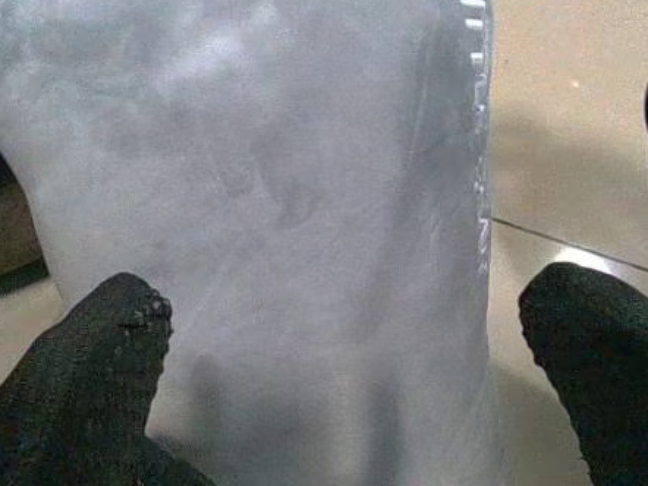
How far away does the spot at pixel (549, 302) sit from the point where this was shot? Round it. About 10cm.
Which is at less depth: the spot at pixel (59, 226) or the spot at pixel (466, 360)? The spot at pixel (59, 226).
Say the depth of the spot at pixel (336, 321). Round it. About 25cm.
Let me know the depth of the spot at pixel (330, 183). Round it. About 23cm.
